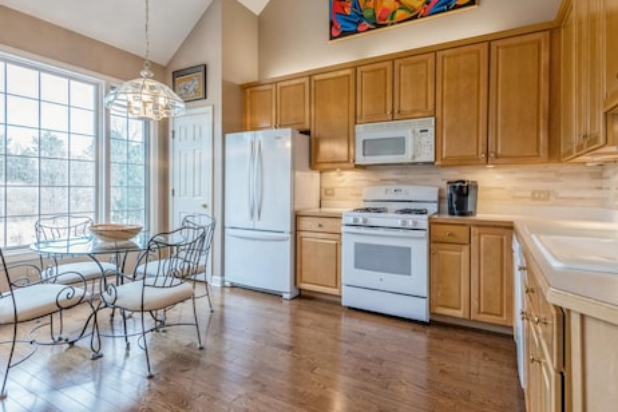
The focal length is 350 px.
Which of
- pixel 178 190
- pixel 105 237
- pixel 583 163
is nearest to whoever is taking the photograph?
pixel 105 237

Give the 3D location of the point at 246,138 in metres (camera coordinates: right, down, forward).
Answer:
(-0.70, -0.76, 3.82)

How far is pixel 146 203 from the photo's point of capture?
4368mm

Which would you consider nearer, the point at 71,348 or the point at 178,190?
the point at 71,348

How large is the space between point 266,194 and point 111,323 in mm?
1828

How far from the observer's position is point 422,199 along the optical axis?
11.6 feet

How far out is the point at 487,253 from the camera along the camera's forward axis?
2.90 m

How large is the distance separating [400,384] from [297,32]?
389 centimetres

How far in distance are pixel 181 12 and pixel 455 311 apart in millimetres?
4253

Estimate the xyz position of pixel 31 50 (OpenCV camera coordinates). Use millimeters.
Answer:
(-2664, -1497, 3124)

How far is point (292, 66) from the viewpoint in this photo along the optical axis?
429 cm

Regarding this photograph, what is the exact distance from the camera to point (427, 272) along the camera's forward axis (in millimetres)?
3082

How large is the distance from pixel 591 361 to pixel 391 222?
2261 mm

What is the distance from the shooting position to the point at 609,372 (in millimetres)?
892

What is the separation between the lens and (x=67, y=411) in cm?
182

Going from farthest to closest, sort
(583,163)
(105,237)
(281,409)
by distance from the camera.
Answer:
1. (583,163)
2. (105,237)
3. (281,409)

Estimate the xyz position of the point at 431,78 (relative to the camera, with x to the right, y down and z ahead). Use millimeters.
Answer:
(1102, -1174, 3205)

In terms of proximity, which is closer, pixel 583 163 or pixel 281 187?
pixel 583 163

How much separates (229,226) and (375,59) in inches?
94.1

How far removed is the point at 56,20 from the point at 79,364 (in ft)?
10.6

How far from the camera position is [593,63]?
1.86 m

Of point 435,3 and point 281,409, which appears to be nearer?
point 281,409

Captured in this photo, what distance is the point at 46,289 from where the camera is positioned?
2.29m
